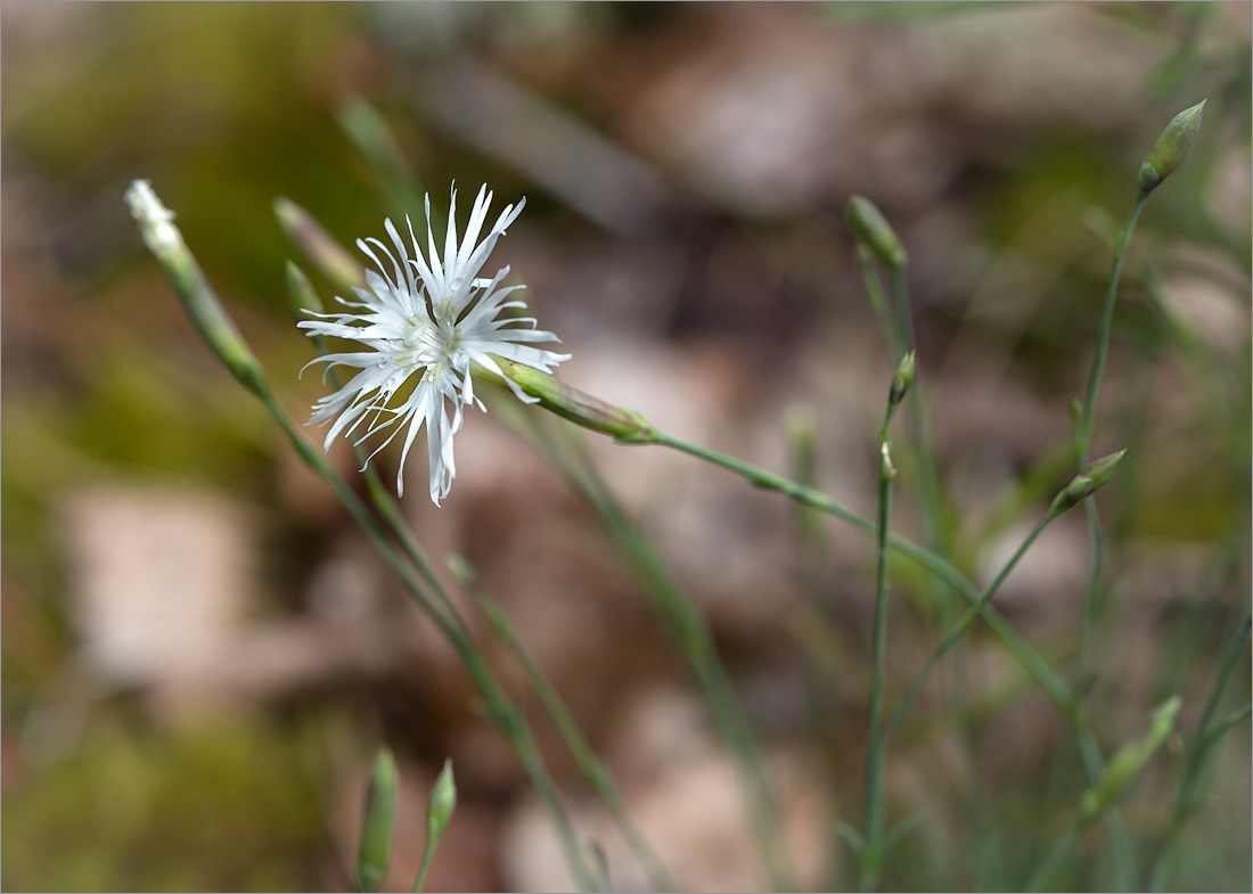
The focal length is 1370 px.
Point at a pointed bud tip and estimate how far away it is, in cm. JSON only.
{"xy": [1172, 147], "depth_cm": 12.3}
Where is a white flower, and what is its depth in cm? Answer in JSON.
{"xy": [427, 338], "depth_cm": 12.2}
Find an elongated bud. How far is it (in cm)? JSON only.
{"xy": [190, 284], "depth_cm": 13.7}
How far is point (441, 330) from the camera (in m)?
0.121
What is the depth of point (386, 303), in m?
0.123
